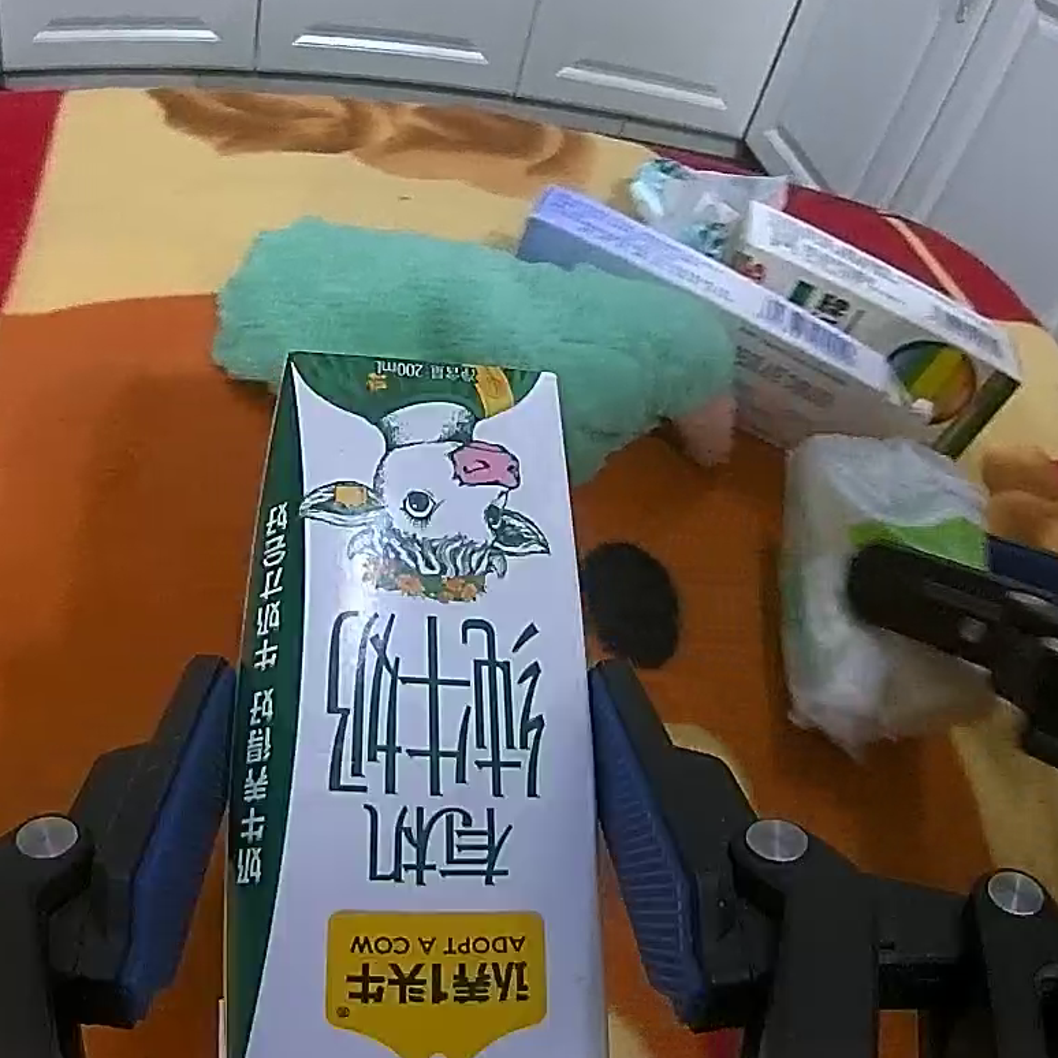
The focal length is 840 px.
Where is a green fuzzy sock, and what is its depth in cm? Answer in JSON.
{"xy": [637, 353], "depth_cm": 18.7}
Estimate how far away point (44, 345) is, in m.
0.22
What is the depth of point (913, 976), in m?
0.06
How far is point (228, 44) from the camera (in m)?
1.26
